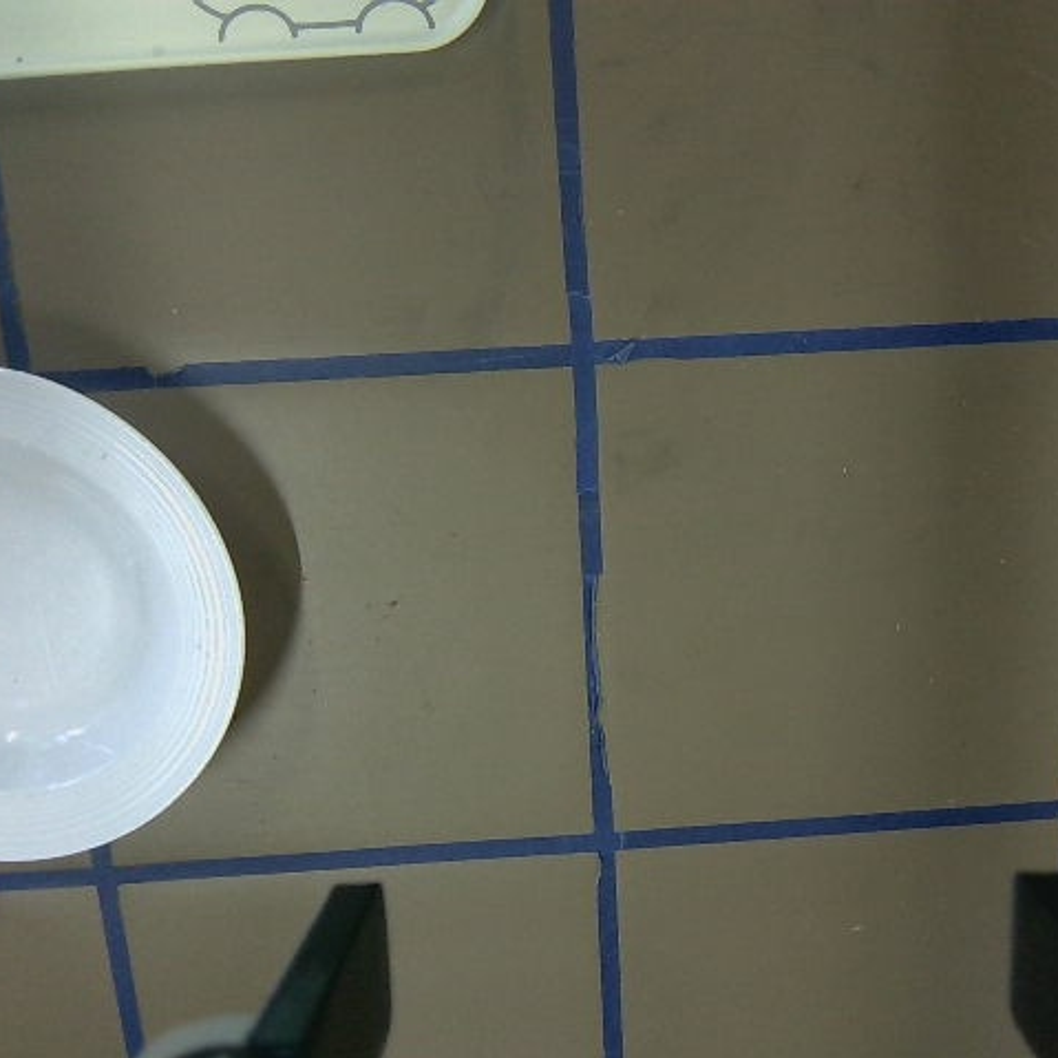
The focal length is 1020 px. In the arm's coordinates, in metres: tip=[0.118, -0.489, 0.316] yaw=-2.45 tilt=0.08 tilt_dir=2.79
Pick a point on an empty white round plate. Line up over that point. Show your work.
Empty white round plate: pixel (58, 641)
Where the gripper would land: (616, 543)
Offset right in the image ≈ -0.256 m
Offset up in the image ≈ -0.038 m
Image right, in the arm's axes = (cos(yaw), sin(yaw)) = (cos(-2.45), sin(-2.45)) = (-0.770, -0.638)
Image up, in the arm's axes = (-sin(yaw), cos(yaw)) = (0.638, -0.770)
Move = offset right × image right + offset up × image up = -0.256 × (-0.770, -0.638) + (-0.038) × (0.638, -0.770) = (0.173, 0.193) m
Target = tip + move = (0.118, -0.489) + (0.173, 0.193) = (0.291, -0.296) m
Distance to move = √(0.173² + 0.193²) = 0.259 m
Lined up to begin with (within 0.02 m)? 0.259 ≥ 0.02, so no
